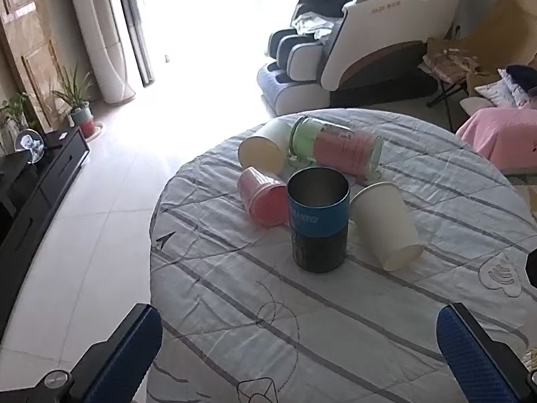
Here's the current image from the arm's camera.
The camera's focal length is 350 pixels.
- range the pink cup located at 262,194 to the dark blue can located at 318,191: 84 millimeters
- physical length of the white paper cup located at 383,219: 102 millimeters
- grip width for the dark blue can: 60 millimeters
- the white paper cup located at 383,219 breadth: 66 millimeters
- max dimension of the dark blue can: 120 millimeters
